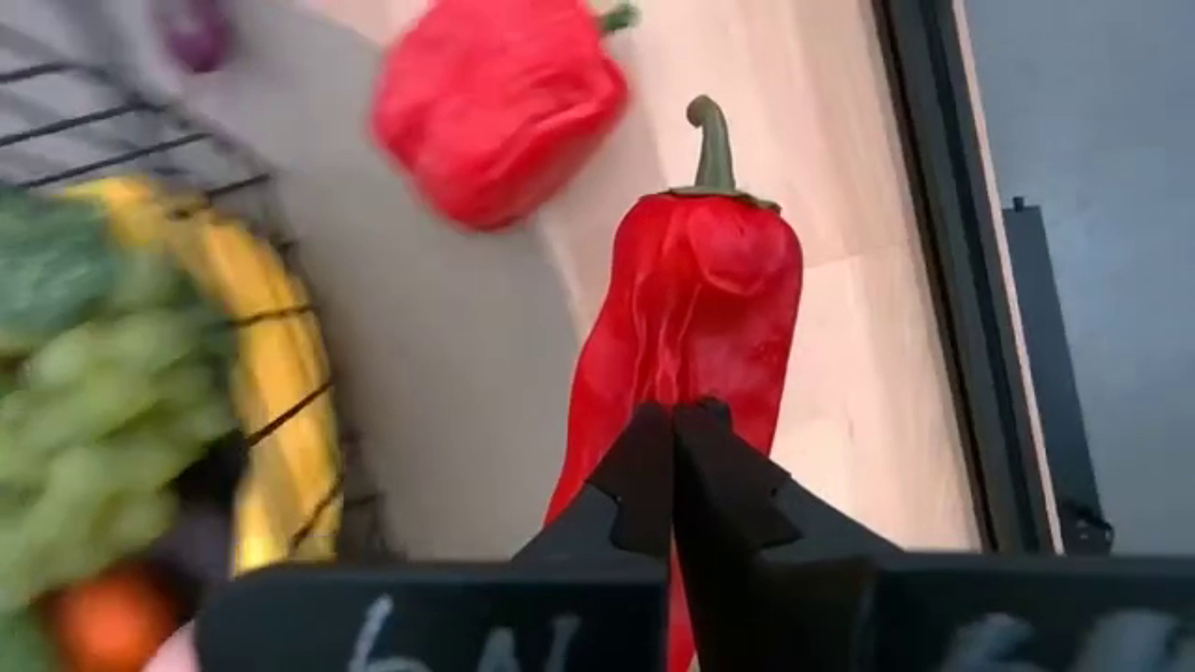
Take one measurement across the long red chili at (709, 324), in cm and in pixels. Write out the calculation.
Real size ~ 3.7 cm
Edges: (604, 304), (790, 340)
Size in pixels = sqrt((790 - 604)**2 + (340 - 304)**2) = 189 px
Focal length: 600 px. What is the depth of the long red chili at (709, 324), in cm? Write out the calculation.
Depth = focal length * real size / size in pixels = 600 * 3.7 / 189 = 11.7 cm
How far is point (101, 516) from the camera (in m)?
0.19
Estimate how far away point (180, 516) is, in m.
0.22
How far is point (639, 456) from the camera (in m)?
0.08
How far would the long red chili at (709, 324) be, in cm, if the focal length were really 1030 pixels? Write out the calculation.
Depth = focal length * real size / size in pixels = 1030 * 3.7 / 189 = 20.2 cm
